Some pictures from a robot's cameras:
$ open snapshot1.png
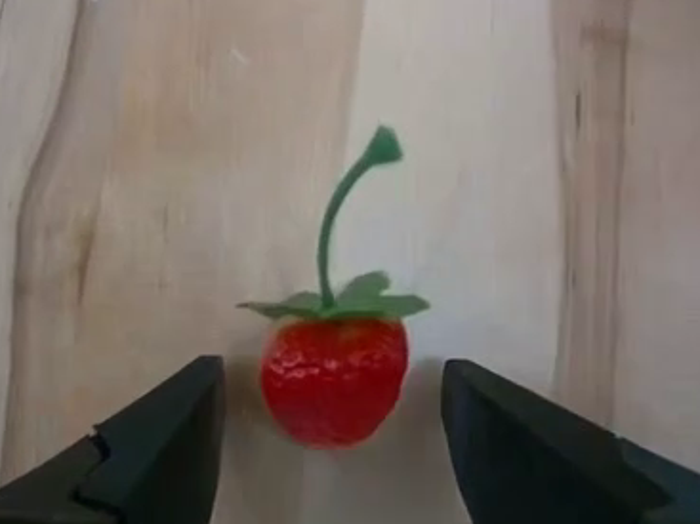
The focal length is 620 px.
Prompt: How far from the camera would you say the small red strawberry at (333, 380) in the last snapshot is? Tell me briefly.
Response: 94 millimeters.

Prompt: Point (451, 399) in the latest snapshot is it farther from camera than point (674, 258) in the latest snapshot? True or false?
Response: False

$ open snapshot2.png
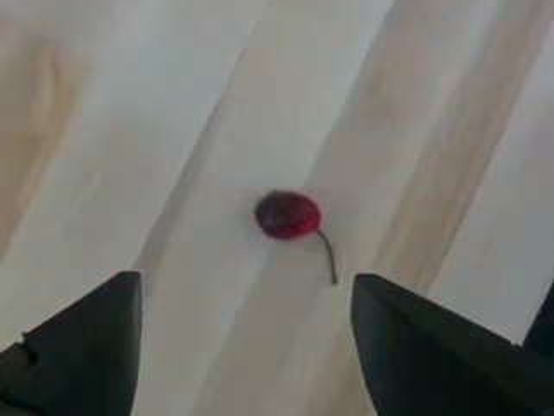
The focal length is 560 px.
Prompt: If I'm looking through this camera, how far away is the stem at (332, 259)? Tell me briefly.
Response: Somewhere near 234 millimeters.

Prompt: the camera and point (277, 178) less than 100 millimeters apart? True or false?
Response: False

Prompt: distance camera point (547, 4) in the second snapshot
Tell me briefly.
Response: 260 millimeters, roughly.

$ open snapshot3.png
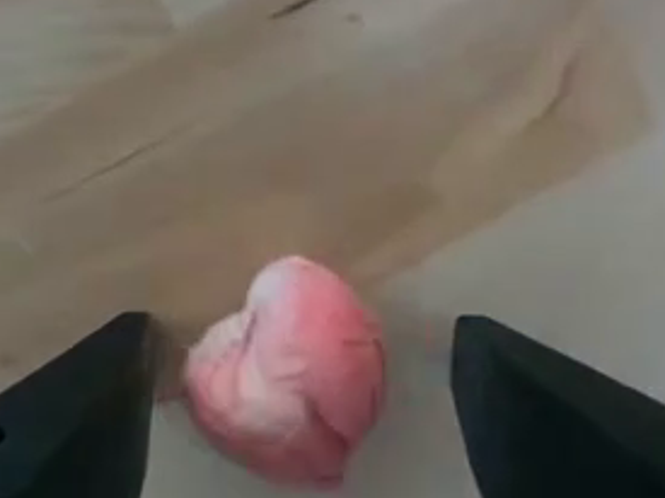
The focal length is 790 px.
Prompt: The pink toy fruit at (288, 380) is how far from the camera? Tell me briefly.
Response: Close to 98 millimeters.

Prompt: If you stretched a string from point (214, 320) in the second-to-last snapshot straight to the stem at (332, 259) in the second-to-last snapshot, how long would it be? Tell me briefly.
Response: roughly 54 millimeters

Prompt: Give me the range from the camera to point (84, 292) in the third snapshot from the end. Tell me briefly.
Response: 106 millimeters or so.

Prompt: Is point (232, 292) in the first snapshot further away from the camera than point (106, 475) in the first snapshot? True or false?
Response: True

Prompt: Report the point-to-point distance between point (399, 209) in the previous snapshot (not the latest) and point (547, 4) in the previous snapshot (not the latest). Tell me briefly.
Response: The distance is about 113 millimeters.

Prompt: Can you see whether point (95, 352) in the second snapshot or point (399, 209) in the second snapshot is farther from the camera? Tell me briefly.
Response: Point (399, 209) in the second snapshot, by depth.

